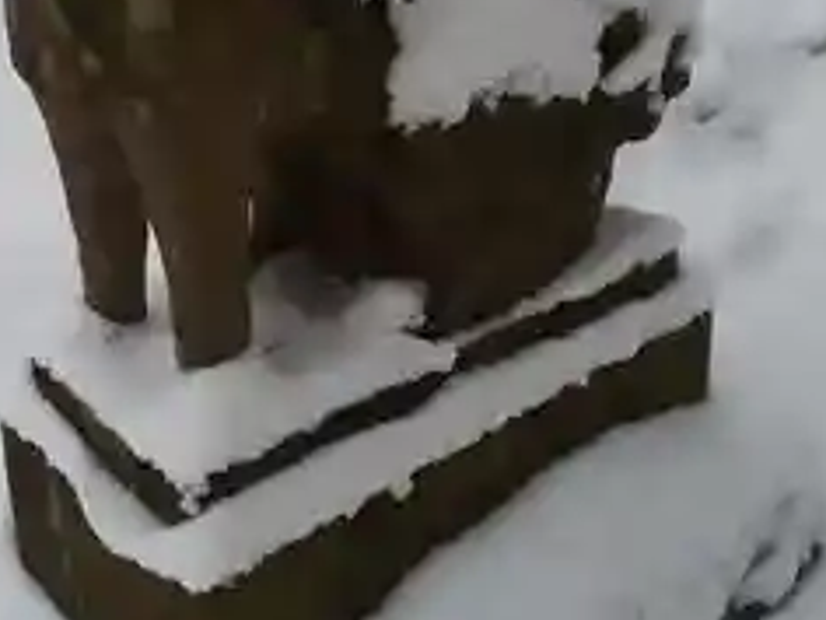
depth at the stone komainu statue (feet) = 6.9
the stone pedestal camera range (feet) = 7.4
measured depth of the point at (453, 579) (feet) = 7.7
the point at (638, 366) depth estimate (feet) = 8.2
depth reading for the point at (421, 534) (feet) = 7.7
the point at (614, 271) depth from viewpoint (feet) = 8.0
